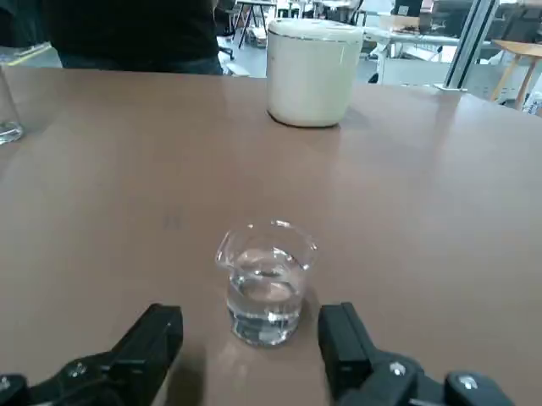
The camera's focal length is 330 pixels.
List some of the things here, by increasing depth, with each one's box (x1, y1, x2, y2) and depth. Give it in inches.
clear drinking glass: [0, 68, 24, 145]; 14.8 in
white cylindrical container: [267, 19, 362, 127]; 17.3 in
wooden stool: [491, 40, 542, 110]; 86.4 in
cardboard box: [379, 15, 419, 30]; 101.6 in
white desk: [364, 27, 528, 99]; 106.1 in

